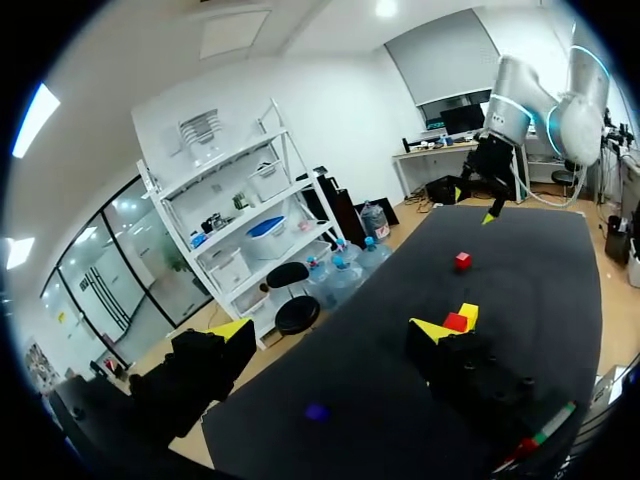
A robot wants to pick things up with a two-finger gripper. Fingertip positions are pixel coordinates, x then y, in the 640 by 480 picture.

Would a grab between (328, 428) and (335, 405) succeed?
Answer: No

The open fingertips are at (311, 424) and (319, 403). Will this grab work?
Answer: Yes

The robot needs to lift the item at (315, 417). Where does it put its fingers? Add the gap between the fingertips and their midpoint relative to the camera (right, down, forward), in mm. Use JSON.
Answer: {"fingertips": [[311, 424], [327, 403]], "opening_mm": 56, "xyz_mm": [-20, 323, 306]}

